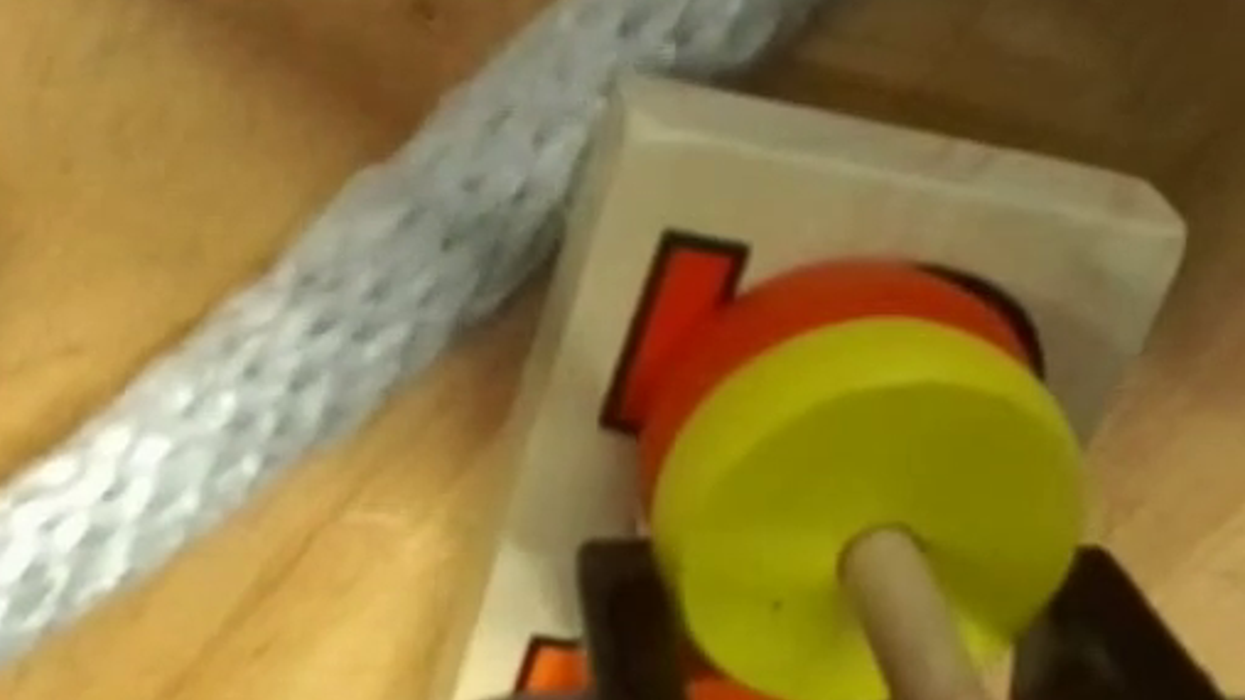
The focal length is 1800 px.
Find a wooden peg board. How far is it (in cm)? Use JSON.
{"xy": [742, 185], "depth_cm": 16.0}
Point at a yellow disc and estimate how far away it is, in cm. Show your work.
Pixel: (882, 423)
Opposite edges: (672, 582), (1069, 433)
Size in the image = sqrt((1069 - 672)^2 + (582 - 433)^2) = 424 px
True size ≈ 3.5 cm
Depth = focal length * true size / size in the image = 1800 * 3.5 / 424 = 14.9 cm
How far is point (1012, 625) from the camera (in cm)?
16.0
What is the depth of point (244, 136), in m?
0.183
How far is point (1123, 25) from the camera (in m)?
0.178
